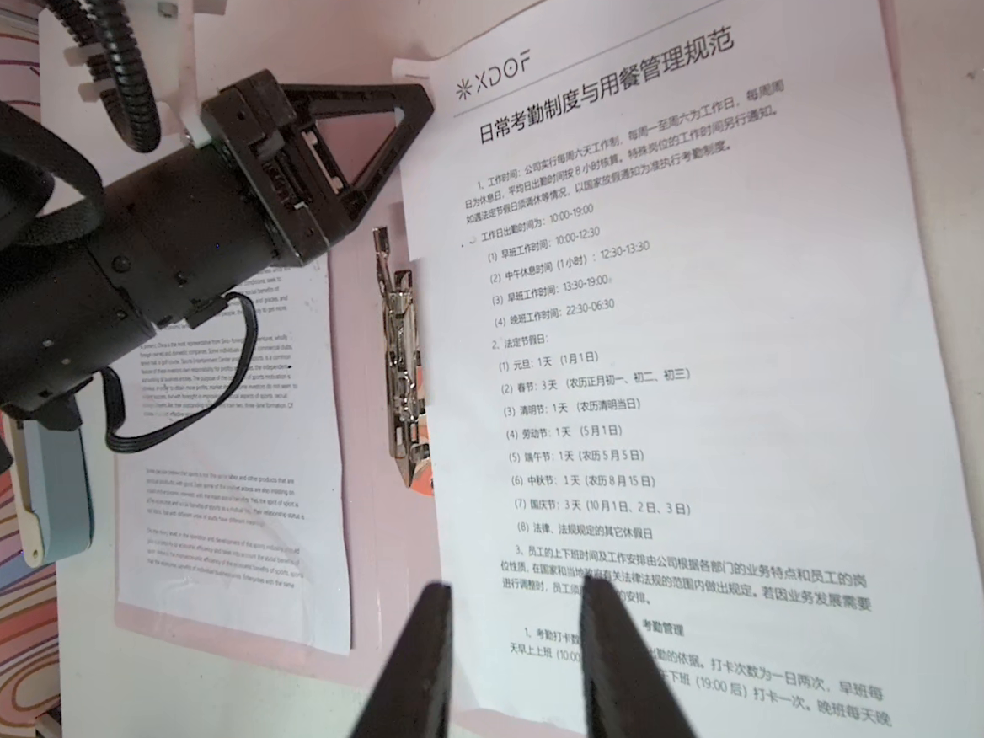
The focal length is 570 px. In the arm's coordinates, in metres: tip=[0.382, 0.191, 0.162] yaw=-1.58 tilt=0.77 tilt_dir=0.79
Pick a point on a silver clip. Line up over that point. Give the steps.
Silver clip: at (407, 401)
Going straight down, the gripper lands at: (722, 444)
Error right in the image ≈ -0.163 m
Error up in the image ≈ 0.003 m
Image right, in the arm's axes = (cos(yaw), sin(yaw)) = (cos(-1.58), sin(-1.58)) = (-0.009, -1.000)
Image up, in the arm's axes = (-sin(yaw), cos(yaw)) = (1.000, -0.009)
Move = error right × image right + error up × image up = -0.163 × (-0.009, -1.000) + 0.003 × (1.000, -0.009) = (0.004, 0.163) m
Goal = tip + move = (0.382, 0.191) + (0.004, 0.163) = (0.386, 0.354) m
Length of the move = √(0.004² + 0.163²) = 0.163 m
Lined up to begin with (within 0.02 m)? 0.163 ≥ 0.02, so no
